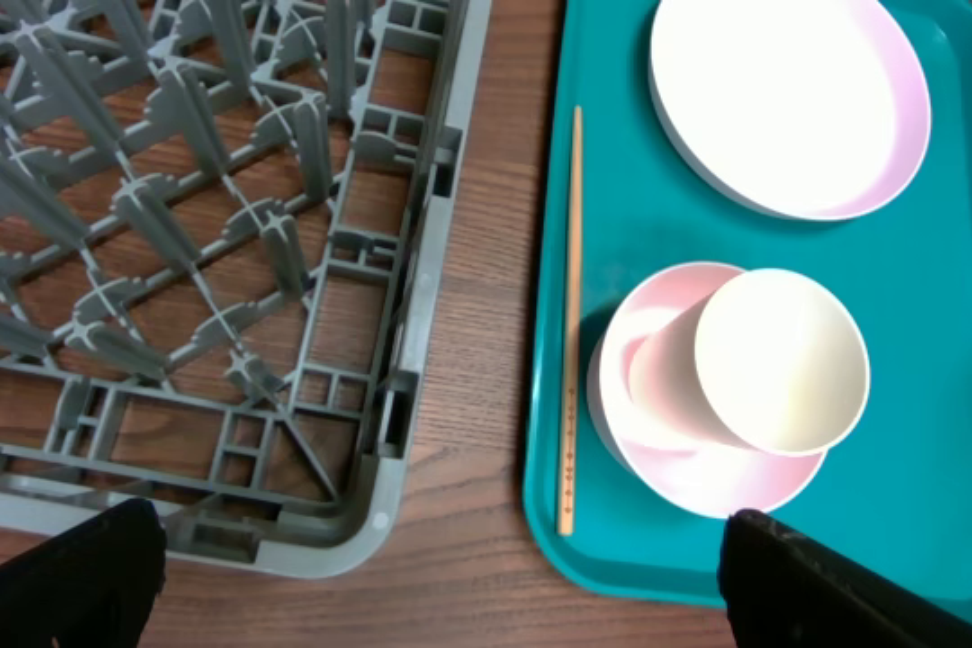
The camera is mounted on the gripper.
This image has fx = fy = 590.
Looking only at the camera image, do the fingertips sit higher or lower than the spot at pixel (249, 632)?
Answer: In the camera image, the fingertips appear higher than the spot at pixel (249, 632).
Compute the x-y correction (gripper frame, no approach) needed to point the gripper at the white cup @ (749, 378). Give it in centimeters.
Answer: Aligning the claw with the white cup @ (749, 378) in gripper coordinates takes 12.1 cm to the right and 4.8 cm down.
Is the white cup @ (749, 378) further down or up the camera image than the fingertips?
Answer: The white cup @ (749, 378) is further up in the camera image.
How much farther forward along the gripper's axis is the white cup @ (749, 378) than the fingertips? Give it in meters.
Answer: Around 0.127 m to go.
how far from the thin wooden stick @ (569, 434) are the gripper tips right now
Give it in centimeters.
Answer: Estimated at 21.7 cm.
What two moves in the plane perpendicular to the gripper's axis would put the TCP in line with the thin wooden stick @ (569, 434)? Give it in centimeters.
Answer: Move the gripper 6.5 cm to the right and 11.1 cm down.
